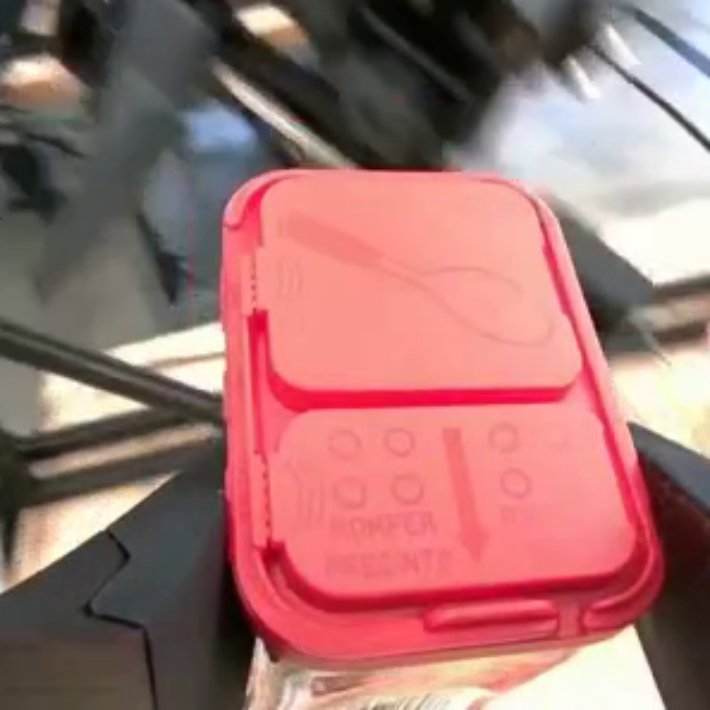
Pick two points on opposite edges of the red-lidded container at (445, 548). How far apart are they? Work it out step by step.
Real span ≈ 4.5 cm
Edges: (227, 469), (630, 442)
Span in pixels = √((630 - 227)² + (469 - 442)²) = 404 px
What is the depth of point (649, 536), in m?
0.084
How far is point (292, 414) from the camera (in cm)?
8.4
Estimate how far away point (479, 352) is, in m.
0.088
